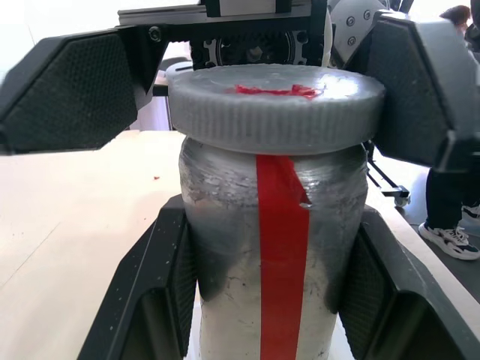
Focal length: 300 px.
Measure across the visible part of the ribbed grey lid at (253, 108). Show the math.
True size ≈ 4.3 cm
Edge pixels: (169, 106), (379, 112)
Size in pixels = sqrt((379 - 169)^2 + (112 - 106)^2) = 210 px
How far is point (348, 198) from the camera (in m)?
0.06
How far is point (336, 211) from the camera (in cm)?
6.1
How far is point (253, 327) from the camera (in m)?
0.07
